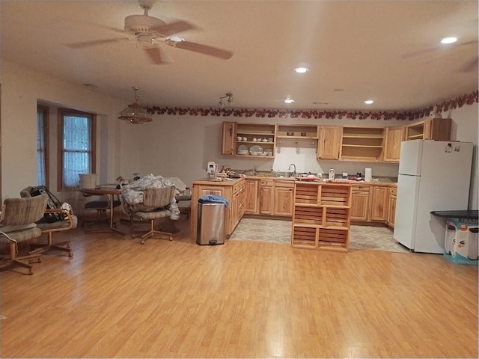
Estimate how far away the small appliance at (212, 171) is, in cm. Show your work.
Opposite edges: (211, 161), (211, 179)
Real span ≈ 31.7 cm
Apparent span = 179 − 161 = 18 px
Focal length ≈ 300 px
Distance from the camera = focal length × real span ÷ apparent span = 300 × 31.7 ÷ 18 = 528.3 cm
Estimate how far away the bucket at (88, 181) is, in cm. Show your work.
Opposite edges: (79, 181), (97, 181)
Real span ≈ 30.4 cm
Apparent span = 97 − 79 = 18 px
Distance from the camera = focal length × real span ÷ apparent span = 300 × 30.4 ÷ 18 = 506.7 cm
